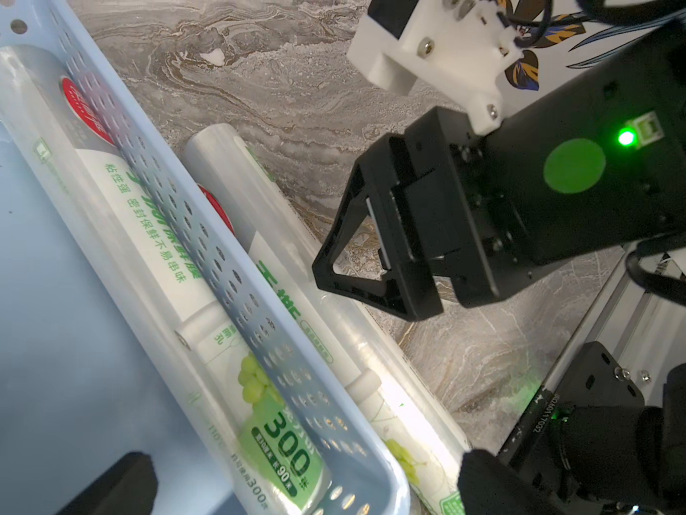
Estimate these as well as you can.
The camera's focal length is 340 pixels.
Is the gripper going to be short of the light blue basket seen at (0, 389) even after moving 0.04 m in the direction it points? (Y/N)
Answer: Y.
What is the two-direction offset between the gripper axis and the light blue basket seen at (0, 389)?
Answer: 0.167 m to the left, then 0.041 m down.
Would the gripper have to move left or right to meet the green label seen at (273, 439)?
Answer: Left.
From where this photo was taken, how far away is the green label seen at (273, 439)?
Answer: 0.178 m.
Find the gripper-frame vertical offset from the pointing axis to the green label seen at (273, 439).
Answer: 0.061 m down.
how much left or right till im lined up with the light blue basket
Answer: 0.167 m to the left.
